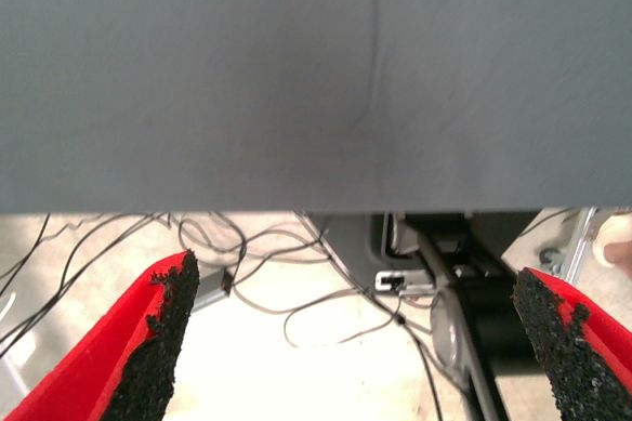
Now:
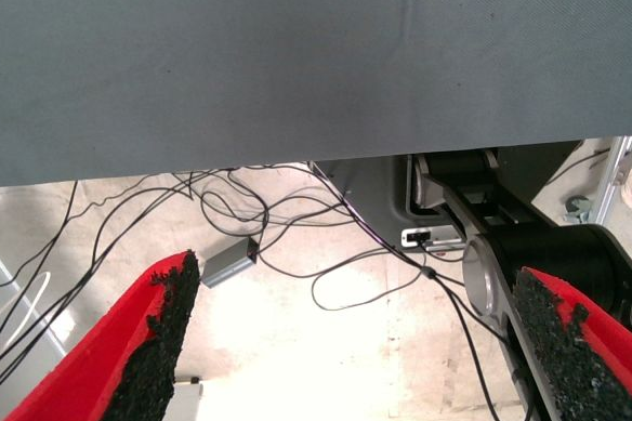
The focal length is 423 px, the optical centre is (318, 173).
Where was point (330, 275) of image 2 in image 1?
[303, 313]
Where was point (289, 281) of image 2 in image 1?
[262, 317]
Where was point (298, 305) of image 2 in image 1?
[269, 342]
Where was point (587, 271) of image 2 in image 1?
hidden
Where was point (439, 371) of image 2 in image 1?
[409, 419]
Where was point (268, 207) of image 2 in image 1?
[247, 240]
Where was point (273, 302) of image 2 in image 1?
[244, 337]
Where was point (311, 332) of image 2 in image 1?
[280, 371]
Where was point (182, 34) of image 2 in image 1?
[165, 90]
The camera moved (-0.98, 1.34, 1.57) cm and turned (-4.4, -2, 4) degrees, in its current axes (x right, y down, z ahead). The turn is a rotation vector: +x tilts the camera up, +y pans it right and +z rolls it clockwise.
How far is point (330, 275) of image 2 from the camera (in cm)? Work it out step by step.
In image 1: (303, 313)
Lens distortion: small
With the camera's turn undone = (303, 313) rotated by (4.4, 2, -4) degrees = (326, 278)
Parallax in x = 326 - 330 = -4 px, too small to triangulate
Depth ≈ 152.7 cm
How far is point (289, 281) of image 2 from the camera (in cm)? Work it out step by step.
In image 1: (262, 317)
Lens distortion: small
With the camera's turn undone = (262, 317) rotated by (4.4, 2, -4) degrees = (287, 284)
Parallax in y = 284 - 281 = 3 px, too small to triangulate
Depth ≈ 154.3 cm
